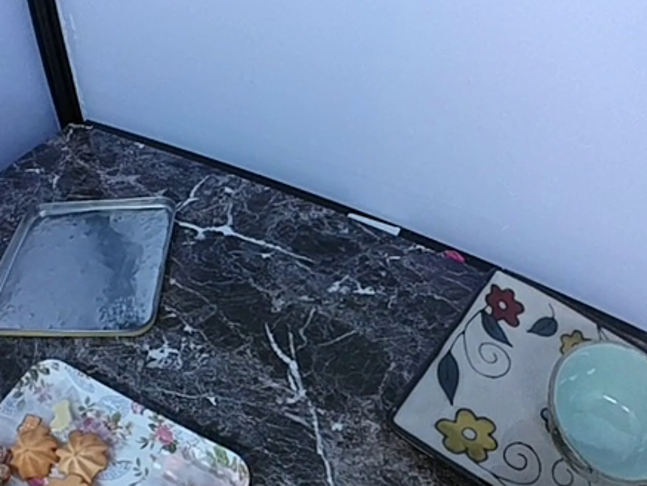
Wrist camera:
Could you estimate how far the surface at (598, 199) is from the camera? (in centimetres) approx. 42.9 centimetres
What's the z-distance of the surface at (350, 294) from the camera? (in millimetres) approx. 467 millimetres
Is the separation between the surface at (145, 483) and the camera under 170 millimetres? no
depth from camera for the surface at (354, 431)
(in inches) approx. 14.4 inches
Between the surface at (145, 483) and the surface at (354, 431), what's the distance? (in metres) approx. 0.161 metres
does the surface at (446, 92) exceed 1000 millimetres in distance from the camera no
